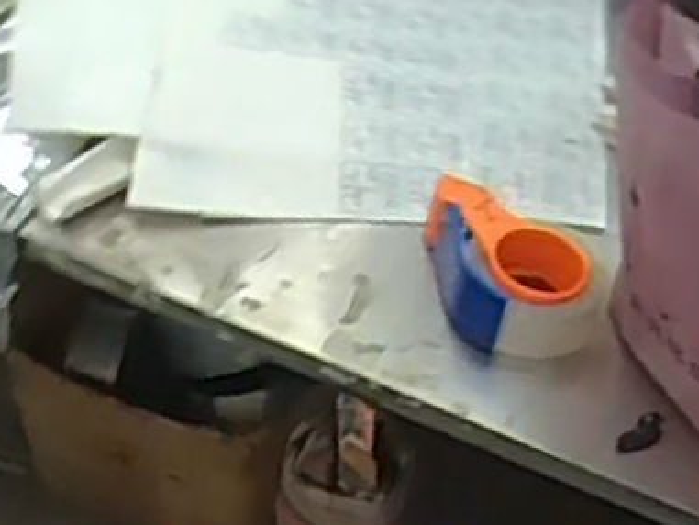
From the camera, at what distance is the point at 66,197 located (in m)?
1.016

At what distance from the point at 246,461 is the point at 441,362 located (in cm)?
48.2

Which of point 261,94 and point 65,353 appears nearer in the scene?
point 261,94

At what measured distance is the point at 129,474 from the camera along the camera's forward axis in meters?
1.393

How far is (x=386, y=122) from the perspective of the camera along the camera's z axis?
3.563 feet

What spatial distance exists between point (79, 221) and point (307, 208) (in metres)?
0.204

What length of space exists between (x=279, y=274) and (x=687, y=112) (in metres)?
0.401

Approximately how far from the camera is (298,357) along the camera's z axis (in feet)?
3.063

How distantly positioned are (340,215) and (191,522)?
52.5 centimetres

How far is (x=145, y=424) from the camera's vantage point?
4.429ft

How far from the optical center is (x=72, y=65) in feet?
3.740

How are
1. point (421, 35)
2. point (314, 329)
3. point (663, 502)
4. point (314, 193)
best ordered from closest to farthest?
point (663, 502) → point (314, 329) → point (314, 193) → point (421, 35)

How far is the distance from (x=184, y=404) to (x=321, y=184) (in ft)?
1.556

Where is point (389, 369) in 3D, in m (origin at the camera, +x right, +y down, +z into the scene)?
(0.030, 0.081, 0.906)

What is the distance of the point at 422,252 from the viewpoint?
97.1cm

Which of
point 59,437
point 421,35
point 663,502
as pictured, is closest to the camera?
point 663,502

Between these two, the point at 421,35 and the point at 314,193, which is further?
the point at 421,35

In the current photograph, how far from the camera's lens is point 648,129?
2.382 feet

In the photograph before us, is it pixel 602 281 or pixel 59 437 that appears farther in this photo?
pixel 59 437

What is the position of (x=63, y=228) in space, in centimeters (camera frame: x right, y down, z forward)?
(-24.2, -2.9, 101.5)

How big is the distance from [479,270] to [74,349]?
683 millimetres

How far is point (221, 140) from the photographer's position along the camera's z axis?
47.29 inches

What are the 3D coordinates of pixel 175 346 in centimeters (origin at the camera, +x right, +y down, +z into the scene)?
(-20.1, 9.6, 138.9)
